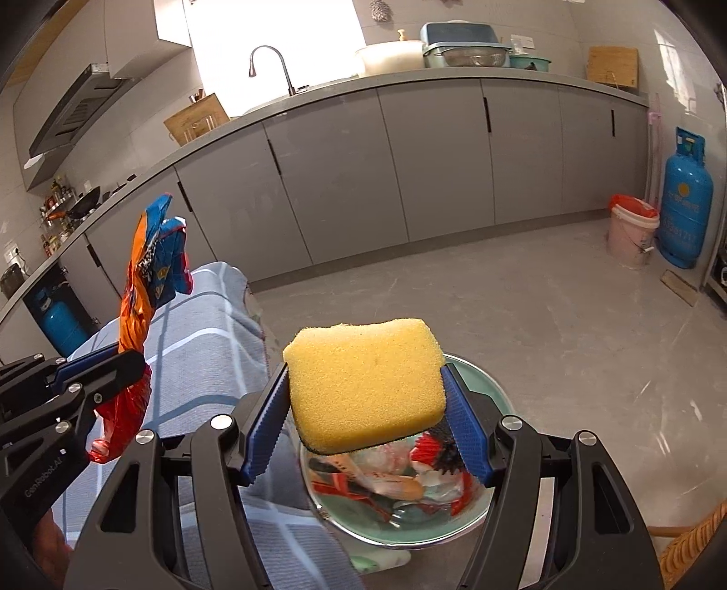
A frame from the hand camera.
- Tell me which of the surface at (495,299) and the surface at (361,367) is more distant from the lens.
- Farther: the surface at (495,299)
- Can you tell if the surface at (182,503) is closer to the camera than the surface at (470,505)?
- yes
- Which is the far one, the surface at (281,273) or the surface at (345,113)?
- It's the surface at (281,273).
- How far is the surface at (361,367) to the surface at (281,273)? A rough figure will do.
- The distance is about 118 centimetres.
